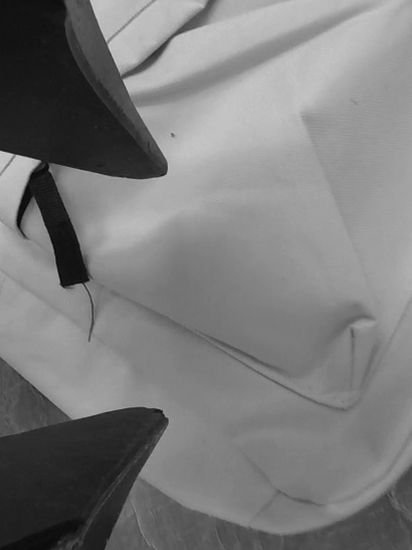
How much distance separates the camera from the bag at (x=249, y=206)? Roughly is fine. Around 165 mm
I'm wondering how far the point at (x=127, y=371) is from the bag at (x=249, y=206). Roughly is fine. Around 93 mm
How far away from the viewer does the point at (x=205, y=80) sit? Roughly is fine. Around 189 mm
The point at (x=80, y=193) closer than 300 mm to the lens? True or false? True
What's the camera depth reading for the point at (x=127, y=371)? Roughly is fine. Around 196 mm
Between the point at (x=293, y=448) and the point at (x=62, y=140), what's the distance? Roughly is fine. Around 136 mm
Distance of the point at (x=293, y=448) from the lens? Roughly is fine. Around 166 mm
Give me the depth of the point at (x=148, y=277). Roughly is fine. Around 171 mm
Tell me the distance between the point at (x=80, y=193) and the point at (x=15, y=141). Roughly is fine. Around 65 mm
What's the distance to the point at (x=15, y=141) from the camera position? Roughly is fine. Around 115 mm
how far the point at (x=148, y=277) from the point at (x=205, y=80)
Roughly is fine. Around 88 mm
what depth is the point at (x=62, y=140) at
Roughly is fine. Around 114 mm
